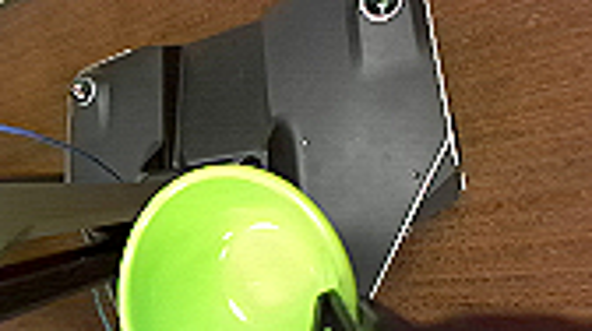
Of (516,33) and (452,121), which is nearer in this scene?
(452,121)

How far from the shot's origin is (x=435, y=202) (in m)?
0.402

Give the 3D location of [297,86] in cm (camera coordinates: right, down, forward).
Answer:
(0.4, -11.0, 44.2)

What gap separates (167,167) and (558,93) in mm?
673

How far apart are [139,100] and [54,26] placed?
720mm

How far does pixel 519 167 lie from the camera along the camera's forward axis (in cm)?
56.4

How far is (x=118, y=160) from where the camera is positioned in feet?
1.806

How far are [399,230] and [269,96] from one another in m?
0.250

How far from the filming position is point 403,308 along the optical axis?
658 mm

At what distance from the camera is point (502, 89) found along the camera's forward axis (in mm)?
564

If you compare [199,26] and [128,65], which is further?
[199,26]

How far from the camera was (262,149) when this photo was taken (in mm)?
409

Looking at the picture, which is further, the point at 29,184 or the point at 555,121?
the point at 555,121

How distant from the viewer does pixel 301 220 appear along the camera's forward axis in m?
0.155

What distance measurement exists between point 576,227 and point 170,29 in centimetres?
96.7

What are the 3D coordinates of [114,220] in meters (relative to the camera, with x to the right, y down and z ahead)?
(-0.136, 0.041, 0.240)

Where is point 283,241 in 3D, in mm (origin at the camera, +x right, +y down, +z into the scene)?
(-6, 40, 169)

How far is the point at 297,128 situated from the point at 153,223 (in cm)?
30.1

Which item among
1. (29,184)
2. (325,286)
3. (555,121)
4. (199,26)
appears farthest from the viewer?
(199,26)

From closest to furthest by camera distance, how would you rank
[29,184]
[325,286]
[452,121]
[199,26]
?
[325,286]
[29,184]
[452,121]
[199,26]

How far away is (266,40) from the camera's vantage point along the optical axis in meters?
0.469

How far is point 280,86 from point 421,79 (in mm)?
186

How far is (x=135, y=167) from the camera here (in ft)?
1.749
